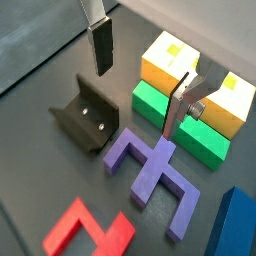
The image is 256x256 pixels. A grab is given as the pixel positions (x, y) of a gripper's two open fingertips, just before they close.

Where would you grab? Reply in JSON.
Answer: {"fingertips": [[128, 173], [159, 206]]}

